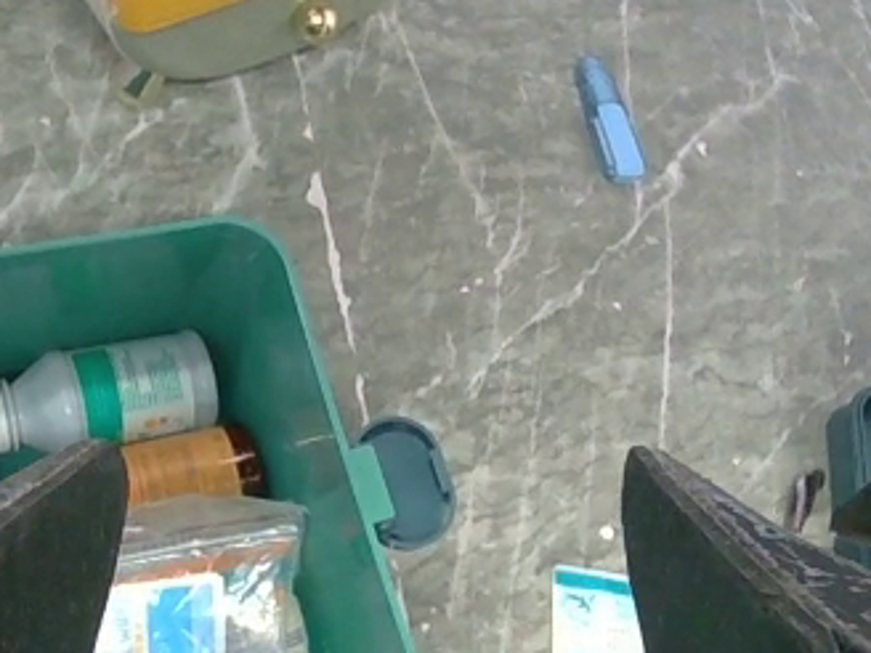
How much left-right adjustment before the fingers are lined up with the small white bottle at [139, 388]? -> 11.3 centimetres to the left
What's the remaining forward stroke to the small white bottle at [139, 388]? -> 17.4 centimetres
